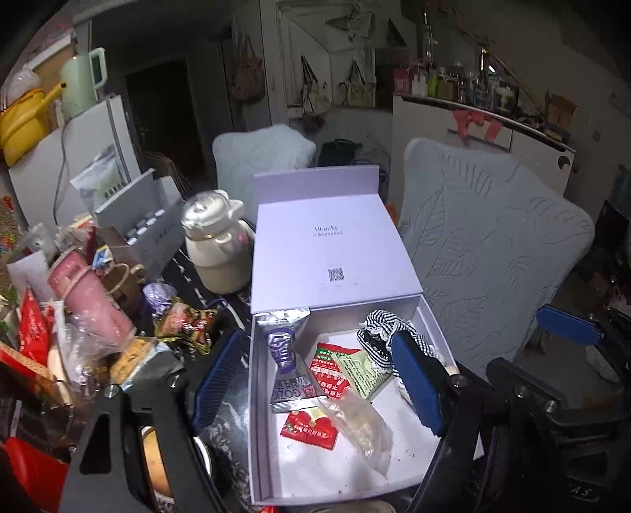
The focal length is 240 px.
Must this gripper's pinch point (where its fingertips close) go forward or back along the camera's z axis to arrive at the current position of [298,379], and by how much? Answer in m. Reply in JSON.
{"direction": "forward", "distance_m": 0.111}

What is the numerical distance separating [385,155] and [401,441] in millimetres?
1953

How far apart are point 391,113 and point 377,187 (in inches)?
65.37

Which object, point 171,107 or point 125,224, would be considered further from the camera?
point 171,107

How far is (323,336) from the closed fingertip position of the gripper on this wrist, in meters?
0.20

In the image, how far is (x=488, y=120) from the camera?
33.20 inches

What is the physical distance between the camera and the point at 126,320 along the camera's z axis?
0.30 metres

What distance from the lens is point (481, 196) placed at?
1.279 ft

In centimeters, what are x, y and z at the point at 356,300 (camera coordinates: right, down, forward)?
(5.2, 4.1, 29.6)

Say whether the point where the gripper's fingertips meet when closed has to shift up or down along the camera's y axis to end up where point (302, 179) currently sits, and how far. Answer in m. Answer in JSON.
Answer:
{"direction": "up", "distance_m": 0.188}

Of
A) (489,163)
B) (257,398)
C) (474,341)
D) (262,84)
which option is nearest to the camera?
(257,398)

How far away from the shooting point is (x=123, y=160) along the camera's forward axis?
58.0 cm

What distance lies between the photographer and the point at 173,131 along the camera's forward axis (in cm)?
263.8

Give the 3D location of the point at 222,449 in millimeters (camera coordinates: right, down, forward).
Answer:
(-109, 216, 211)

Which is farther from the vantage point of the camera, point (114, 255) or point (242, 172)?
point (242, 172)

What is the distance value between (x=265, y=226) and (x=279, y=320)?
17.1 centimetres

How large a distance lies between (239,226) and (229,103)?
2861 millimetres

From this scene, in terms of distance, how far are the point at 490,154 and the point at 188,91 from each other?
376.7 centimetres

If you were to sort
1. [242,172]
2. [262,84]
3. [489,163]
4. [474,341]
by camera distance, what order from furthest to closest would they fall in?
1. [262,84]
2. [242,172]
3. [474,341]
4. [489,163]

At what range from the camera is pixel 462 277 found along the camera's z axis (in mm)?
439

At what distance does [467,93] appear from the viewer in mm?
956

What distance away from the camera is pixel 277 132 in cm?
53.5

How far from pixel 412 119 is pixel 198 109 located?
3037 millimetres

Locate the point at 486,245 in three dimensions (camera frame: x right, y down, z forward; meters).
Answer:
(0.346, -0.043, 0.396)

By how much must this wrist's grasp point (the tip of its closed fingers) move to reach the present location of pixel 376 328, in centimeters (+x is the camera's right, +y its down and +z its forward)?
(7.1, 3.5, 13.3)

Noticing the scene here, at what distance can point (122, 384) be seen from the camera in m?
0.21

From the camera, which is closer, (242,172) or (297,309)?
(297,309)
